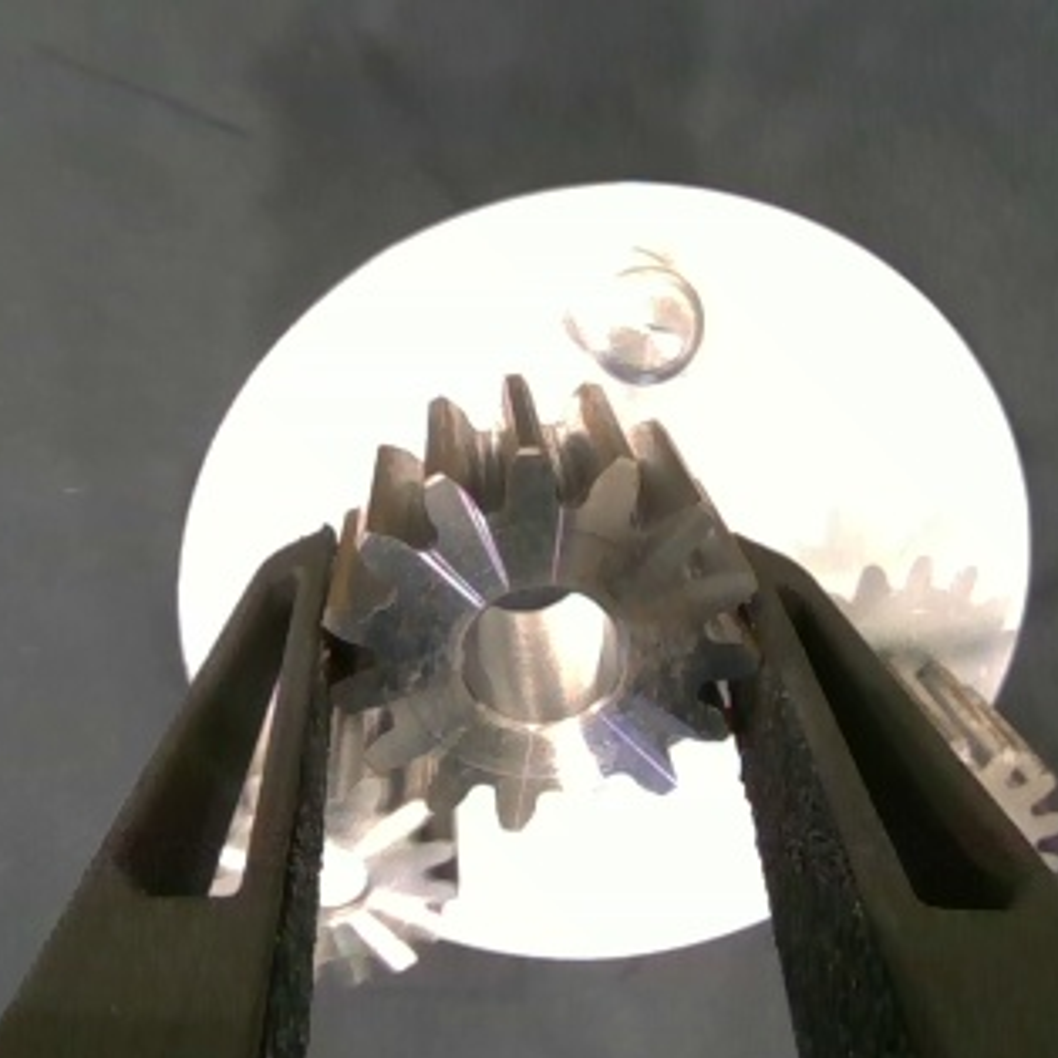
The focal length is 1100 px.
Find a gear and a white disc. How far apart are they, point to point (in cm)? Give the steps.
Gear: pixel (544, 587), depth ≈ 10.4 cm
White disc: pixel (827, 409), depth ≈ 17.1 cm
Offset in the image plane ≈ 5.9 cm
Depth offset = 17.1 − 10.4 = 6.7 cm
Straight-line distance = √(offset in the image plane² + depth offset²) = √(5.9² + 6.7²) = 8.9 cm
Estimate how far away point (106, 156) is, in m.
0.16
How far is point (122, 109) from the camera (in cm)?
15.6
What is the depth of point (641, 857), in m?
0.20
